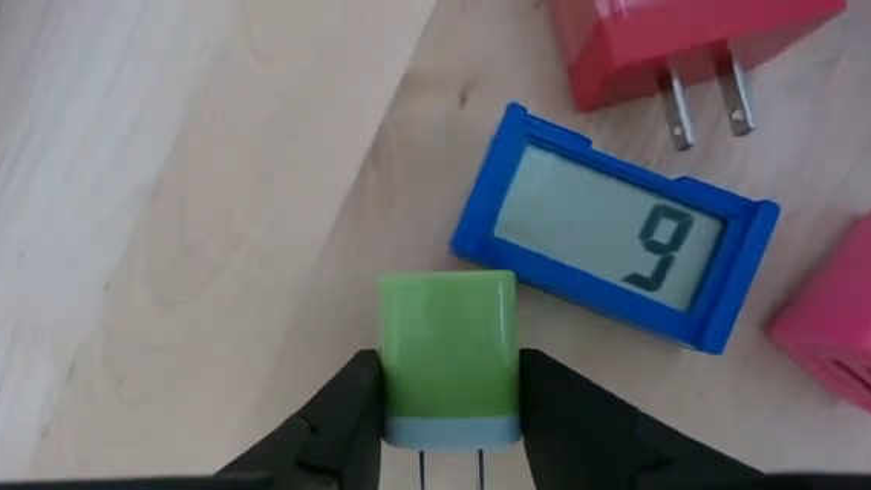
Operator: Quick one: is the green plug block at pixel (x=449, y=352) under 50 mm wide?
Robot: yes
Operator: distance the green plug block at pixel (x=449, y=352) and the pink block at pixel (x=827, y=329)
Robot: A string stretched from the green plug block at pixel (x=449, y=352) to the pink block at pixel (x=827, y=329) would measure 77 mm.
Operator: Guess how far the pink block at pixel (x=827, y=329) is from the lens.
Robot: In this image, the depth of the pink block at pixel (x=827, y=329) is roughly 99 mm.
